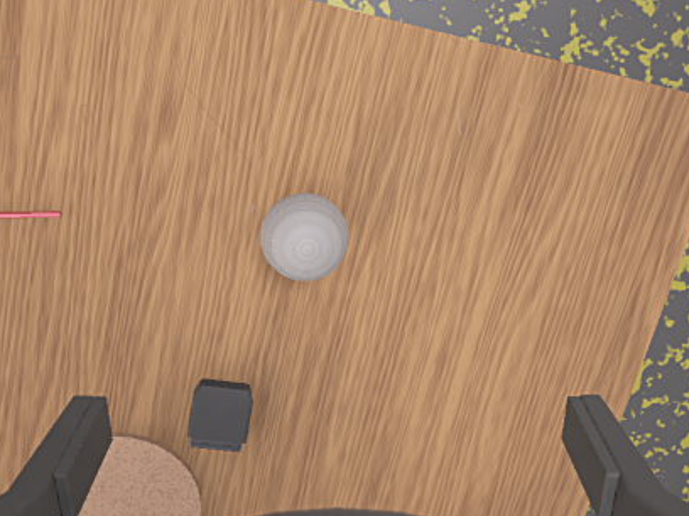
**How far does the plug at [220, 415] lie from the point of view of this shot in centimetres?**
I'd say 37.3cm.

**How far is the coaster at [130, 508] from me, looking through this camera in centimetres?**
The coaster at [130, 508] sits about 39.0cm away.

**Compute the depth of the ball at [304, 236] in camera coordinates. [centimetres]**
About 32.0cm from the camera.

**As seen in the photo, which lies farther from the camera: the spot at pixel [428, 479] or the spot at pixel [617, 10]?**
That's the spot at pixel [428, 479].

